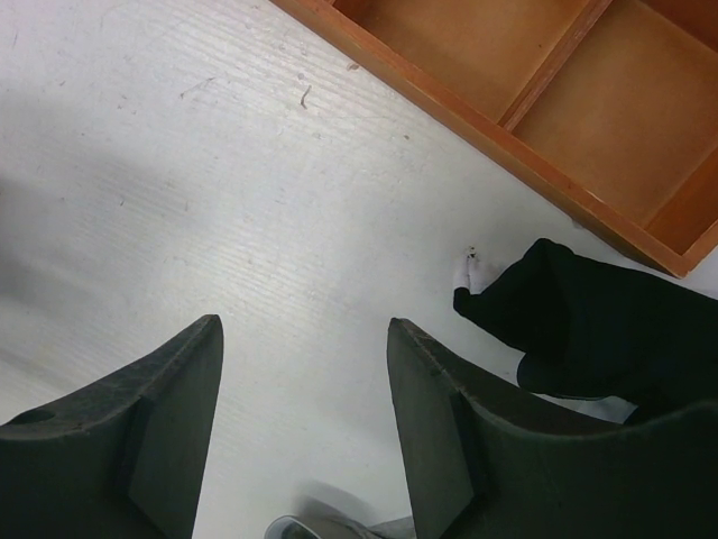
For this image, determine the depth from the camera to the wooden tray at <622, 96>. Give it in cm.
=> 21.6 cm
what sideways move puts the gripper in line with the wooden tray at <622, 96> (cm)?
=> 14.2 cm right
